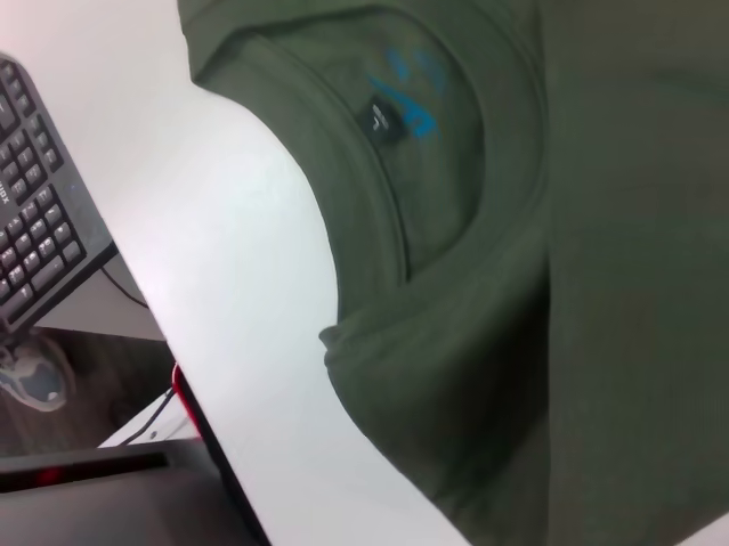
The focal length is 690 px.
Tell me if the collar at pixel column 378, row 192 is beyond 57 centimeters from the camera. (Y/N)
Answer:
N
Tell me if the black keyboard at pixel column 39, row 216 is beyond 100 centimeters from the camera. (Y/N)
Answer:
N
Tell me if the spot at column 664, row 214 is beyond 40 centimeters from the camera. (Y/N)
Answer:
N
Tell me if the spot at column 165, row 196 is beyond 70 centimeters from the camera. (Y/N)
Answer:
N
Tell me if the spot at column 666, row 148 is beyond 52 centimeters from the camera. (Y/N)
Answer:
N
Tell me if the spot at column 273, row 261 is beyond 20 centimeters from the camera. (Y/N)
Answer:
Y
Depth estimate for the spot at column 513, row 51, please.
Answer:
That's 25.1 centimeters.
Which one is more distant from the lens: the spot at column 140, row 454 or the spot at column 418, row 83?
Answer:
Farther: the spot at column 140, row 454
